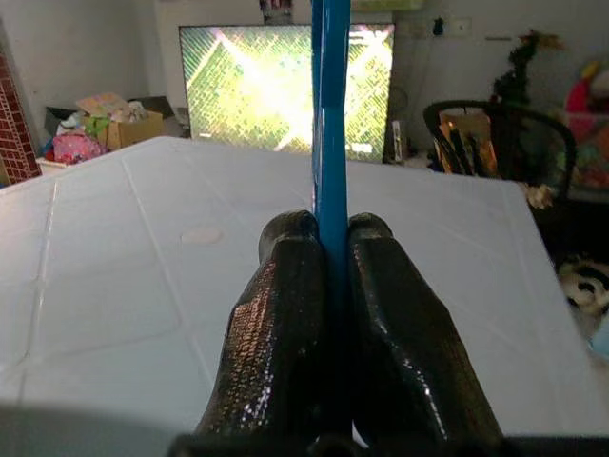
distance camera to point (26, 410) (inches):
9.0
larger camera distance point (93, 387) or point (119, 224):
point (119, 224)
camera range to point (68, 174) (inches):
24.9
measured depth of point (593, 407) (inches):
9.2
estimated depth of point (334, 64) (inches):
3.7
